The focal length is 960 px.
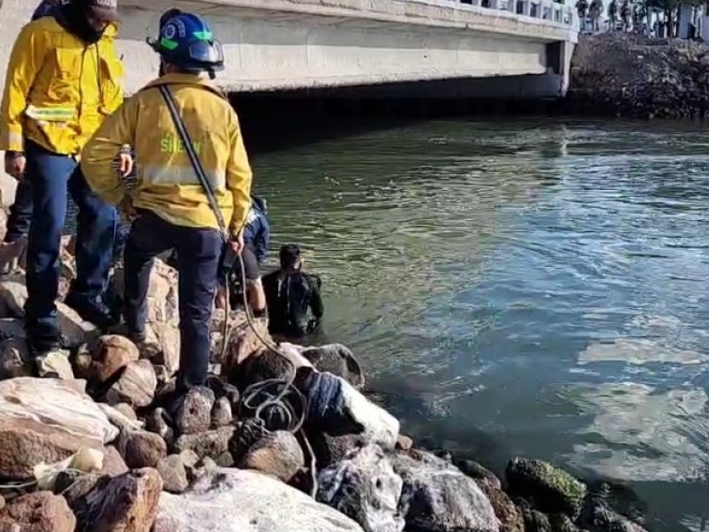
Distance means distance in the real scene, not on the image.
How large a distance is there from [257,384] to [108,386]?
0.85 metres

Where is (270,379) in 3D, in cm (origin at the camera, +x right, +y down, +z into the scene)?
(-50, 68, 573)

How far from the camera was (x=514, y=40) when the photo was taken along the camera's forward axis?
28092 millimetres

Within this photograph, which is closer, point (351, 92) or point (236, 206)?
point (236, 206)

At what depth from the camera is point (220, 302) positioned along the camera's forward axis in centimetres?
730

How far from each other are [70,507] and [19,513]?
0.27m

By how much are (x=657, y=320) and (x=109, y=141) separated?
5521mm

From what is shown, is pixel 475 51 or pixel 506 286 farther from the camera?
pixel 475 51

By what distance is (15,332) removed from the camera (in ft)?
18.5

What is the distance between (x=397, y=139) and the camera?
26038 millimetres

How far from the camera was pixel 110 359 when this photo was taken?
5.47 metres

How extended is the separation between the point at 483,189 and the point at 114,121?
1214 centimetres

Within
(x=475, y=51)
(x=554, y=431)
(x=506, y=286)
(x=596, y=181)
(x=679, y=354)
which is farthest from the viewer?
(x=475, y=51)

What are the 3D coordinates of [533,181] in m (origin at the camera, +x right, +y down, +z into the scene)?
(3.32, -1.57, 17.76)

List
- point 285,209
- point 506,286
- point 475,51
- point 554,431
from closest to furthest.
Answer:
point 554,431 < point 506,286 < point 285,209 < point 475,51

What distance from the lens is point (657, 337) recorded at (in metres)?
8.11

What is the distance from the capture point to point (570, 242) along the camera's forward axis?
39.7 ft

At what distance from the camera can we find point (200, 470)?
4563 mm

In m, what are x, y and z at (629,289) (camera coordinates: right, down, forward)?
(2.78, 0.24, 9.68)

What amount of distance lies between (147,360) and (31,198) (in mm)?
1686

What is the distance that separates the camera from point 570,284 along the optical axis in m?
9.91

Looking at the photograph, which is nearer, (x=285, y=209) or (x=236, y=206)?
(x=236, y=206)

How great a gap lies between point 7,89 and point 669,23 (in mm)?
54355
